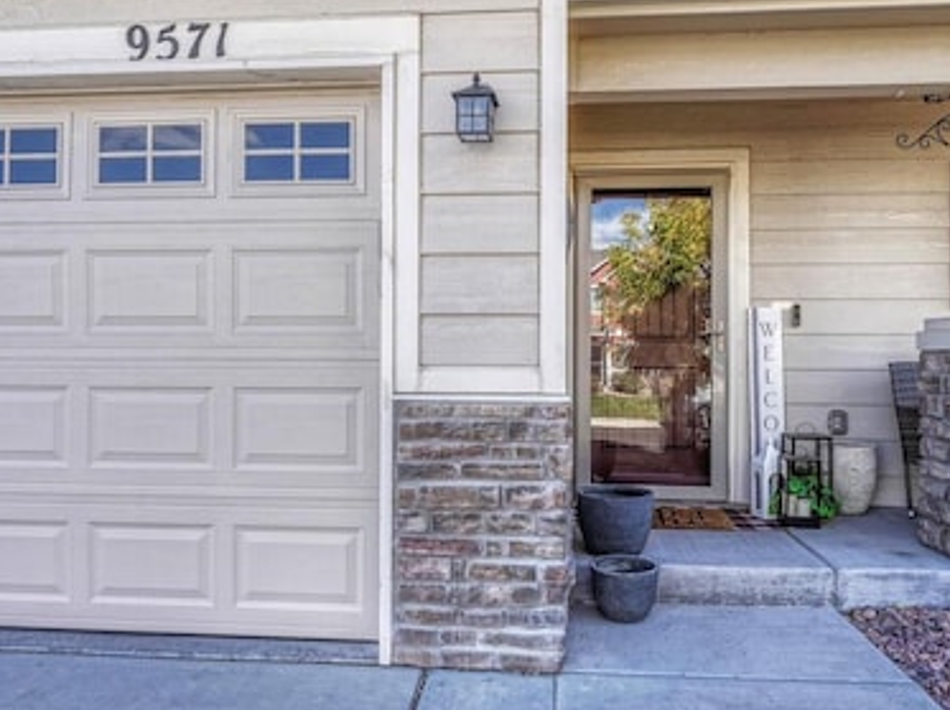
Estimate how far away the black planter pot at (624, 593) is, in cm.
355.9
